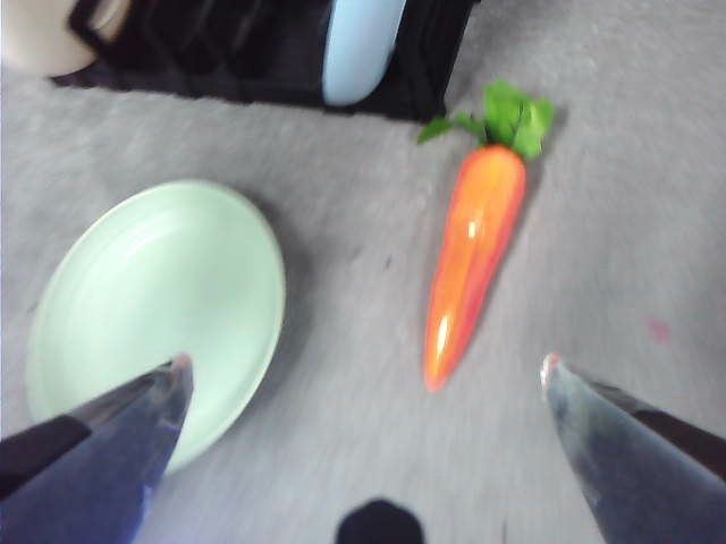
How much does the wrist need to advance for the fingertips to be even with the carrot at <470, 260>? In millimetres, please. Tell me briefly. Answer: About 158 millimeters, forward only.
Should you shift left or right to be lined up with the carrot at <470, 260>? Tell me briefly. Answer: Pretty sure it's right.
Give the along-axis distance from the fingertip plane to the plate at <159, 312>. In millimetres, please. Tell me briefly. Answer: About 227 millimeters along the axis.
Is the plate at <159, 312> rightward of where the gripper currently is? (Y/N) Answer: N.
